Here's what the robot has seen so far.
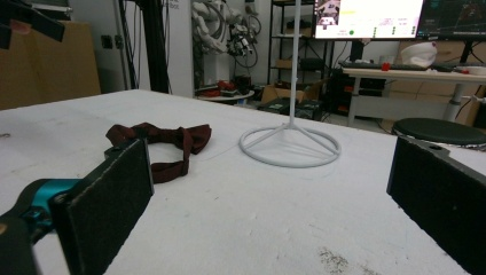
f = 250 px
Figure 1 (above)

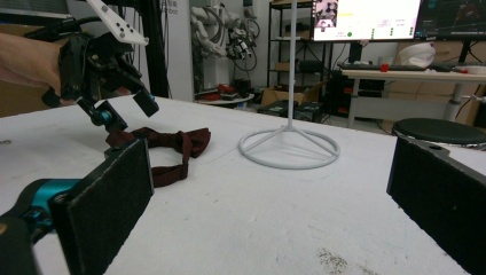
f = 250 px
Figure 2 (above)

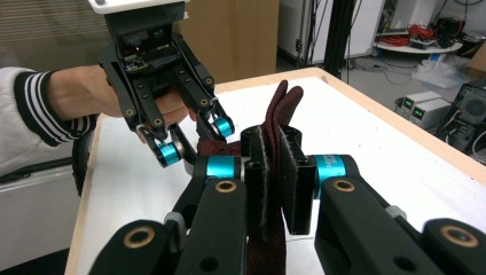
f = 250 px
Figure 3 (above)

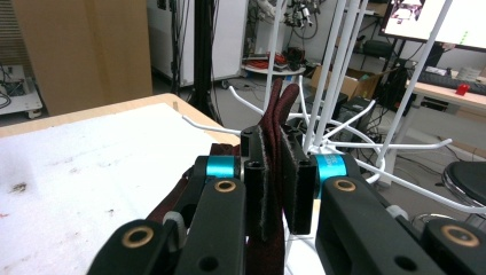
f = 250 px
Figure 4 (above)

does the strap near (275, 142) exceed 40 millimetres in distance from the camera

yes

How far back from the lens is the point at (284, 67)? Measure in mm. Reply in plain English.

The distance between the lens and the point at (284, 67) is 2971 millimetres.

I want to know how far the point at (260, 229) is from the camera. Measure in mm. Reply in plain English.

From the viewpoint of this photo, the point at (260, 229) is 87 millimetres away.

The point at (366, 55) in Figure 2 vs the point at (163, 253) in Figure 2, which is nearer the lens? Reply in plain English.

In the comparison between the point at (366, 55) in Figure 2 and the point at (163, 253) in Figure 2, the closer to the camera is the point at (163, 253) in Figure 2.

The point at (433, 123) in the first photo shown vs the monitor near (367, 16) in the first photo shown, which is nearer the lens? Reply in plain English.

When the point at (433, 123) in the first photo shown and the monitor near (367, 16) in the first photo shown are compared by distance to the camera, the closer is the point at (433, 123) in the first photo shown.

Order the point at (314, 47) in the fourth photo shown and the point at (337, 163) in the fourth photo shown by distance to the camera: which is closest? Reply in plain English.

The point at (314, 47) in the fourth photo shown and the point at (337, 163) in the fourth photo shown differ in depth, and the closer of them is the point at (337, 163) in the fourth photo shown.

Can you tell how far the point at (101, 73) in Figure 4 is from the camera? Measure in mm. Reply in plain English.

The distance between the lens and the point at (101, 73) in Figure 4 is 1786 millimetres.

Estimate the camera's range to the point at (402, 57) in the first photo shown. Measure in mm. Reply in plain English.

From the look of it, the point at (402, 57) in the first photo shown is 1534 millimetres from the camera.

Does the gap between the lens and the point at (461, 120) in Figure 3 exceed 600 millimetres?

yes

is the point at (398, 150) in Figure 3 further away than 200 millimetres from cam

yes

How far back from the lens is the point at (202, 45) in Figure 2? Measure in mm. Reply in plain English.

The estimated depth of the point at (202, 45) in Figure 2 from the camera is 2849 millimetres.

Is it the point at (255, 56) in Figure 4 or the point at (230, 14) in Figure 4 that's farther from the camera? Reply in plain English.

Out of the point at (255, 56) in Figure 4 and the point at (230, 14) in Figure 4, the one further from the camera is the point at (255, 56) in Figure 4.

